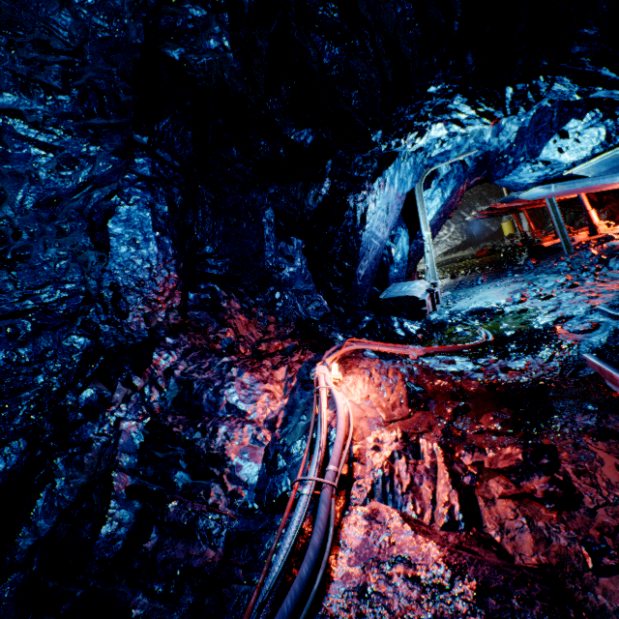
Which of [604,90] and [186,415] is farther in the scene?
[604,90]

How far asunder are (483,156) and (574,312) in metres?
5.77

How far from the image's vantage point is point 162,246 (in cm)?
364

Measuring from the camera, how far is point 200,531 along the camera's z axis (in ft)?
6.97

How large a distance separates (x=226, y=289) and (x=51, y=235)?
239 cm

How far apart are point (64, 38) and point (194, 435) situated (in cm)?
314

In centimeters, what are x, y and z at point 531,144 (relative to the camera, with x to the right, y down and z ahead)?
(467, -347, 652)

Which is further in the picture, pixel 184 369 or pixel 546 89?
pixel 546 89

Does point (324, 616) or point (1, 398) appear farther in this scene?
point (1, 398)

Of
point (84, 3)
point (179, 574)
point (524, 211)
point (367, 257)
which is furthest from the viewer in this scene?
point (524, 211)

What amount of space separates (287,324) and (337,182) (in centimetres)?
298

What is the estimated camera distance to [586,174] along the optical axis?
577cm

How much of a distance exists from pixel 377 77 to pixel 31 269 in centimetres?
409

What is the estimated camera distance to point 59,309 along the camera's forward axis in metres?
2.76

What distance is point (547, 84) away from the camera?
3.79 metres

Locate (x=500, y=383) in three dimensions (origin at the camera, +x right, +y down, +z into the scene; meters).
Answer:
(2.30, 0.89, 3.73)

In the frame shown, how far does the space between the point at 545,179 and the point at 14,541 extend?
10361mm

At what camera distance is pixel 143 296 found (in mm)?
3576

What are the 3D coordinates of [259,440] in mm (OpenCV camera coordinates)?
(-471, 1240, 2928)

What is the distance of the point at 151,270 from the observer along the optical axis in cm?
357

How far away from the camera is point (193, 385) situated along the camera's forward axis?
10.8ft

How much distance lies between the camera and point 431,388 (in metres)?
4.12

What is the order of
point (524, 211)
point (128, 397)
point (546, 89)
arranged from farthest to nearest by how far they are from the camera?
point (524, 211), point (546, 89), point (128, 397)
